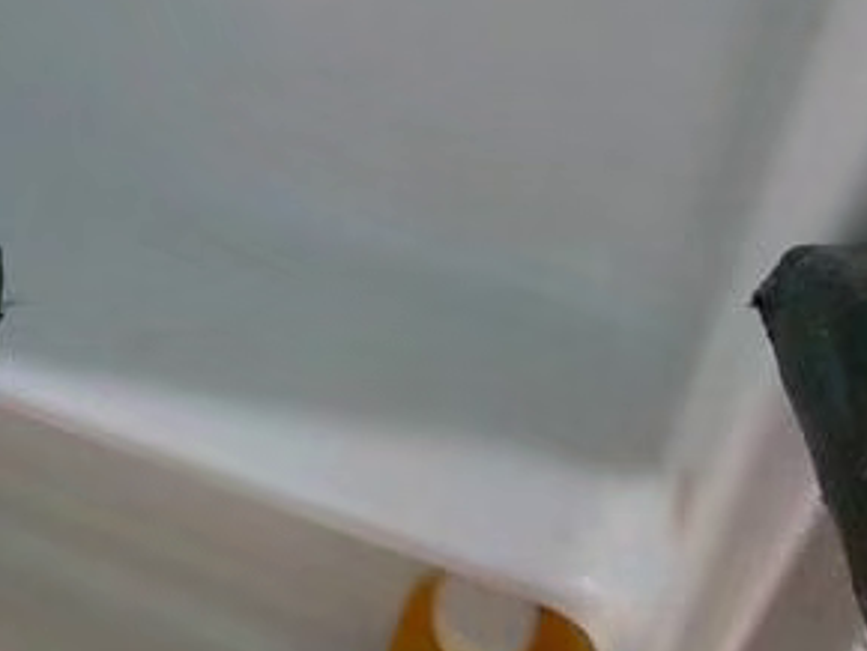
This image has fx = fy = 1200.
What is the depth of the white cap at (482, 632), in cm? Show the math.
True size ~ 3.0 cm
Endpoints: (434, 616), (527, 647)
Size in the image = sqrt((527 - 434)**2 + (647 - 616)**2) = 98 px
Depth = focal length * true size / size in the image = 1200 * 3.0 / 98 = 36.7 cm
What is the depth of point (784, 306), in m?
0.097
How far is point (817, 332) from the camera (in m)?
0.093
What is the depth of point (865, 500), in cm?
8.7
